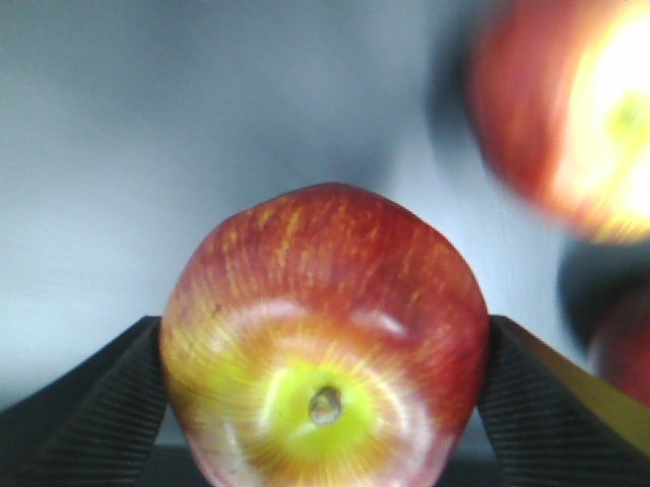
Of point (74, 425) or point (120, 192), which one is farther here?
point (120, 192)

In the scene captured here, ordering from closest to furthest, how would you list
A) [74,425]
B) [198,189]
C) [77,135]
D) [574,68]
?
[74,425] → [574,68] → [77,135] → [198,189]

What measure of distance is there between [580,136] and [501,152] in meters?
0.020

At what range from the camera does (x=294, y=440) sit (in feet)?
0.320

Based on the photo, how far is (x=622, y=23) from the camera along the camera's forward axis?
0.126 metres

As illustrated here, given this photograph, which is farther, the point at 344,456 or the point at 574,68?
the point at 574,68

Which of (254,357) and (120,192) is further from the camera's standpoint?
(120,192)

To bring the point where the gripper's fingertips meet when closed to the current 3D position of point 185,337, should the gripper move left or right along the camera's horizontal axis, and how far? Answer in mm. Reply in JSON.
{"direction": "left", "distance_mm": 28}

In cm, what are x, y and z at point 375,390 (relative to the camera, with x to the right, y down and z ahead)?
(1.0, 3.1, 9.5)

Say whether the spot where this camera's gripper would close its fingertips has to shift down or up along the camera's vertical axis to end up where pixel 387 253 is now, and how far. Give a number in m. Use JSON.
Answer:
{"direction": "up", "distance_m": 0.025}

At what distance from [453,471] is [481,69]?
17.4 centimetres

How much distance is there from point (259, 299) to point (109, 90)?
0.452ft

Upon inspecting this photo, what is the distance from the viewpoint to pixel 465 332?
101 mm

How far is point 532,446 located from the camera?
94 millimetres

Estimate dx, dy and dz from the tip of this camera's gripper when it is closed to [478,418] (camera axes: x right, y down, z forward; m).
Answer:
(0.070, 0.057, 0.109)

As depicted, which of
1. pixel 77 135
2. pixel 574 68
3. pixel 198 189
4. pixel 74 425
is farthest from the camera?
pixel 198 189

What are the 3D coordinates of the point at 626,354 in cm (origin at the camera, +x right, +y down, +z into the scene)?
(10.8, 4.6, 18.3)

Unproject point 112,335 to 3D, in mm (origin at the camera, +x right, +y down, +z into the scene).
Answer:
(-105, 54, 252)

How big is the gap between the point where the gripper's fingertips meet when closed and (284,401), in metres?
0.025

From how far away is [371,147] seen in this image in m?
0.215

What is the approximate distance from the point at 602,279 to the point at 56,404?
21.3cm

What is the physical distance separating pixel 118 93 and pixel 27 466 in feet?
0.523

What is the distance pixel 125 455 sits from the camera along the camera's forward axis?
94mm

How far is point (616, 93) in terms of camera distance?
128 millimetres

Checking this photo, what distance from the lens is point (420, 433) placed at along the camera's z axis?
0.098 meters

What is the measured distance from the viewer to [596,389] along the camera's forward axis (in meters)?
0.085

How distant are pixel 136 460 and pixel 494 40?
13.0 cm
